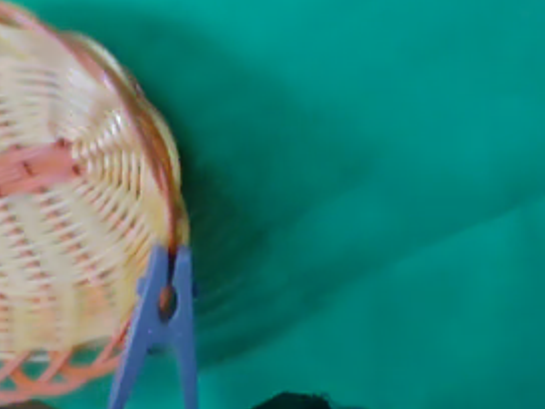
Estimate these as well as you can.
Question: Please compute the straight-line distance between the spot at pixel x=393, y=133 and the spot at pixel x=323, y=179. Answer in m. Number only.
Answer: 0.03

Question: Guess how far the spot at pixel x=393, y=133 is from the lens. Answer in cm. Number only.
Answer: 28

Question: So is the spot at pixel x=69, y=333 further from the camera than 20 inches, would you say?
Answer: No.

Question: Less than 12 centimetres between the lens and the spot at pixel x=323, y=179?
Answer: No.

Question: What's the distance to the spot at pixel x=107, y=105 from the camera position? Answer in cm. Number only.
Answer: 30

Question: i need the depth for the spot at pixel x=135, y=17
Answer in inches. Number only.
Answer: 12

